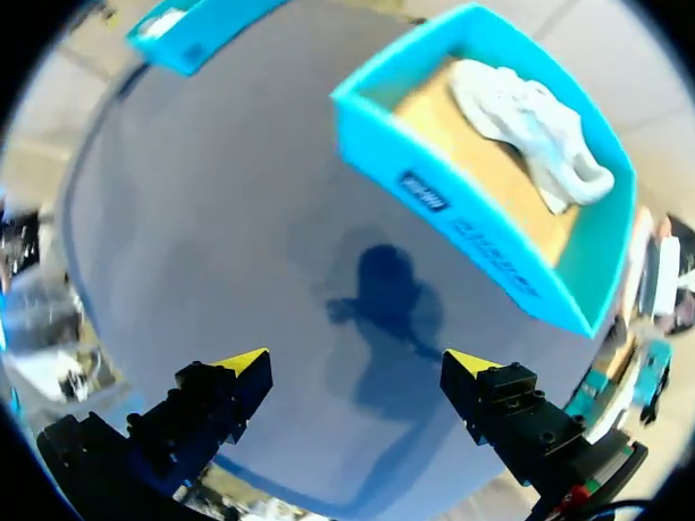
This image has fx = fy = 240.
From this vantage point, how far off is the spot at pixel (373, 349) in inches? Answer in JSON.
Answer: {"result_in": 11.9}
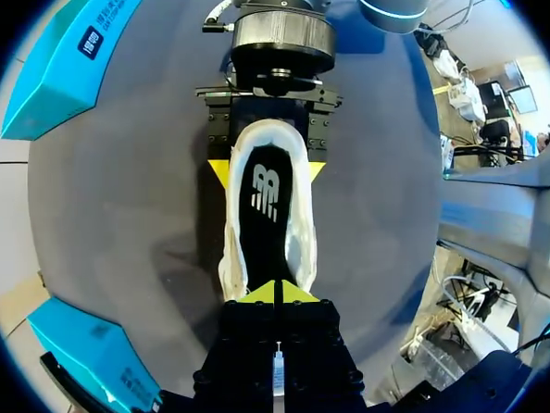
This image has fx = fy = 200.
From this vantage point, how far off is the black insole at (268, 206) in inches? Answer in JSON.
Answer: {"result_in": 8.2}
